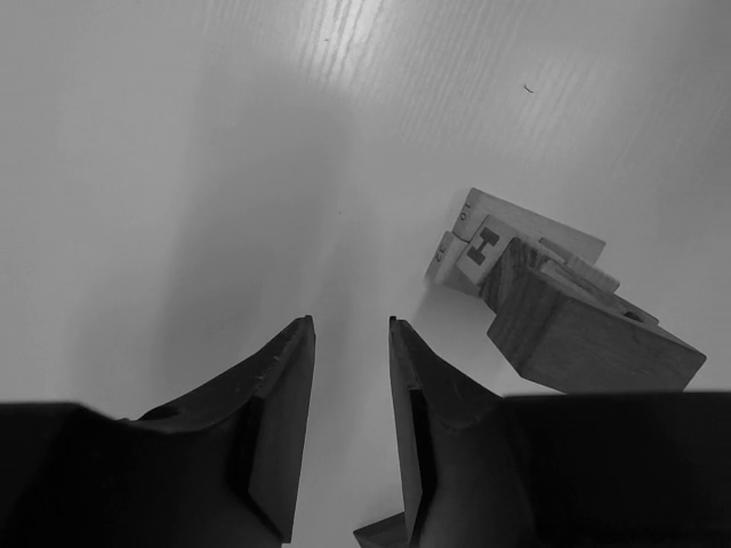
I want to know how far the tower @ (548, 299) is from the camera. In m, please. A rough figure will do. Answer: approx. 0.14 m
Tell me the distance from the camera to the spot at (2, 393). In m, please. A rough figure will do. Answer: approx. 0.23 m
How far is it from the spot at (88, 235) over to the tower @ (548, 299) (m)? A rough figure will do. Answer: approx. 0.20 m
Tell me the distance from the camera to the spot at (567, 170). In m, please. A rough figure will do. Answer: approx. 0.23 m
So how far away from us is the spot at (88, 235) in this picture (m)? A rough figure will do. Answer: approx. 0.21 m
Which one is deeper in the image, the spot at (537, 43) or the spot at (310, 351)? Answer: the spot at (537, 43)
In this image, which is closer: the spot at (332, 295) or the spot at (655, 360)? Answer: the spot at (655, 360)
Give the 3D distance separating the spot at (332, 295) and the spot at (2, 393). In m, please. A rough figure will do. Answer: approx. 0.18 m
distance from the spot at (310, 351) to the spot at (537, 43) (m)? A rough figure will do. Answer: approx. 0.17 m
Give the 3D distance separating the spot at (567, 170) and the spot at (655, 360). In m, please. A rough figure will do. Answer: approx. 0.11 m
